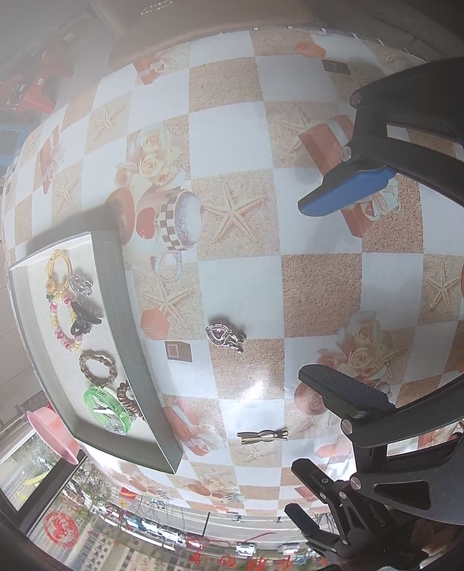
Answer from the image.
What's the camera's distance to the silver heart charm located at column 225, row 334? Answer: 6.8 in
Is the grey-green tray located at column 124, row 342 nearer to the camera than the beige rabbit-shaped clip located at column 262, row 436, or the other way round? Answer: the grey-green tray
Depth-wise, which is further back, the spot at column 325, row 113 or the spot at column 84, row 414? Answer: the spot at column 84, row 414
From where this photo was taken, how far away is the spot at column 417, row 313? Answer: 6.0 in
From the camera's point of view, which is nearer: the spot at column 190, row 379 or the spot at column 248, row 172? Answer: the spot at column 248, row 172
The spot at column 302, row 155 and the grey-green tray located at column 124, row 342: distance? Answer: 8.2 in
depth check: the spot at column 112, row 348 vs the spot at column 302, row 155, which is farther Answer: the spot at column 112, row 348
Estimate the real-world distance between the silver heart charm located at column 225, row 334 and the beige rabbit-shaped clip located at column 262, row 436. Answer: 5.3 in
